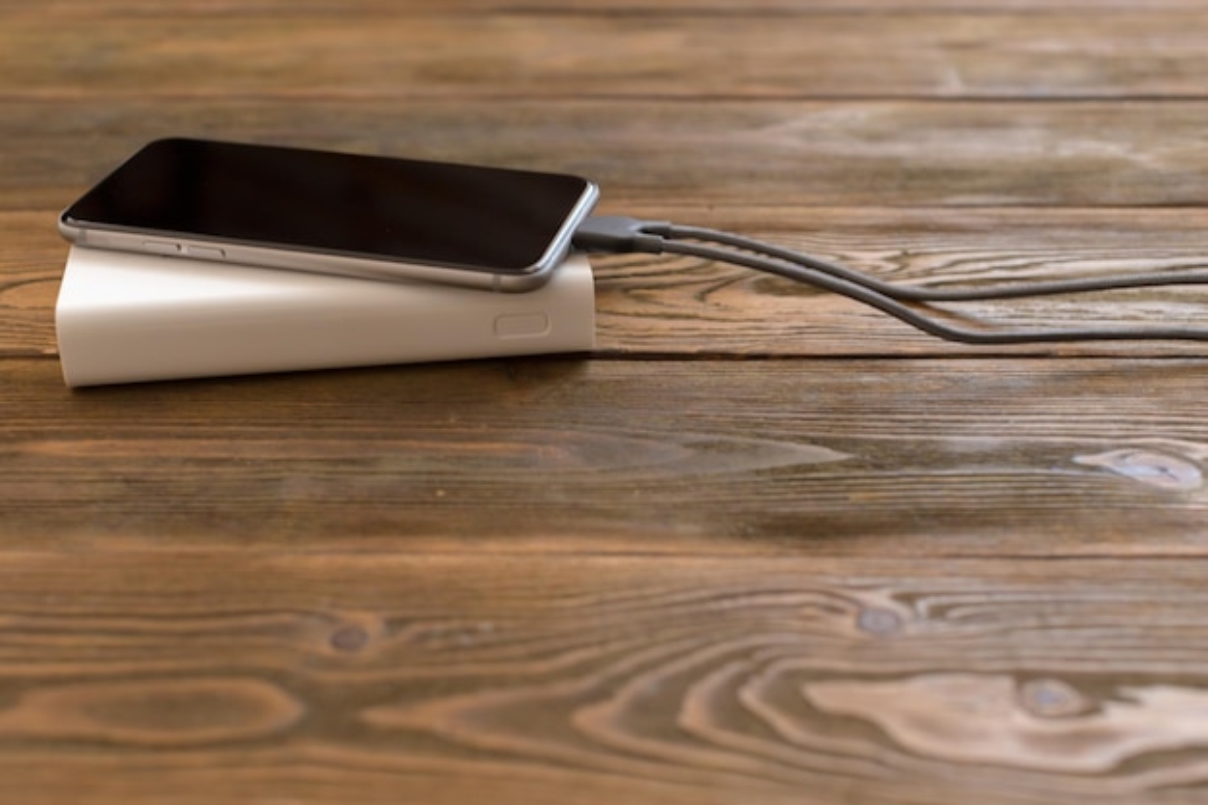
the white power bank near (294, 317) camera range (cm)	57
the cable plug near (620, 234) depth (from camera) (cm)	60
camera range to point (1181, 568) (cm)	52
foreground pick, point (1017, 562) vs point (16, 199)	point (1017, 562)
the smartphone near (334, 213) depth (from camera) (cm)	59
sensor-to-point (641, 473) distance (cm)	54
